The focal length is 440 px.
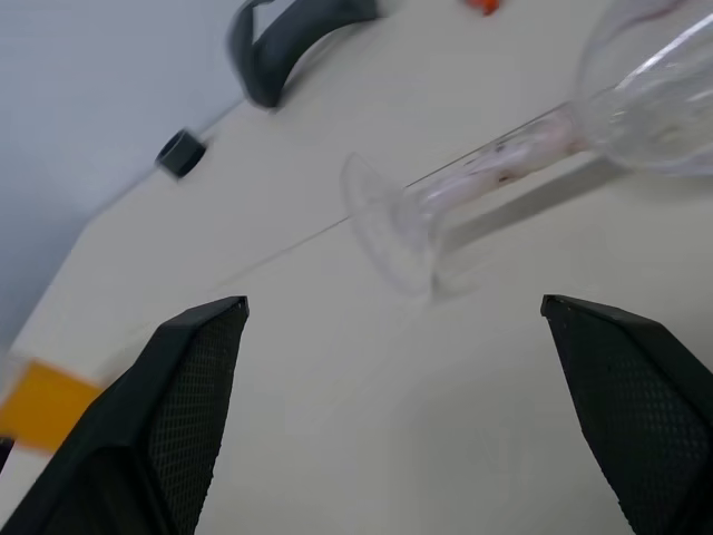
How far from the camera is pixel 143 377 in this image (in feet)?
0.207

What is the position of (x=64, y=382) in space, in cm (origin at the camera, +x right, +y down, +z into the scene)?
(-21.8, 8.3, 32.2)

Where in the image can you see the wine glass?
(523, 156)

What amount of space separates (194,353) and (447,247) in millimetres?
165

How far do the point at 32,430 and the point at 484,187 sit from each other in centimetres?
33.9

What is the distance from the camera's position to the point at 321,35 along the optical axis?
506 mm

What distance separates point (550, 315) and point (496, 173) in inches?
4.94

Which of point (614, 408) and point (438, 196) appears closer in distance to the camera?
point (614, 408)

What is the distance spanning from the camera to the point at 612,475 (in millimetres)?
76

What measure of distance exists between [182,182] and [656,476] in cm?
61.1

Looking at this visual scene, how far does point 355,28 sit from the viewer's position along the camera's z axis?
20.13 inches

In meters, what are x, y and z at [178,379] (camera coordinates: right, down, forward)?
(-0.026, 0.016, 0.064)

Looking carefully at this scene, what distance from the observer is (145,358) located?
67 mm

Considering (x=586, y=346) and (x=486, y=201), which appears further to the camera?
(x=486, y=201)

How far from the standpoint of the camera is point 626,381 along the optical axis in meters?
0.073

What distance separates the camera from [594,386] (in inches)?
3.24

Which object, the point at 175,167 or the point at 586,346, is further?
the point at 175,167

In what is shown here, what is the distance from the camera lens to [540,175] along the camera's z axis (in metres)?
0.204
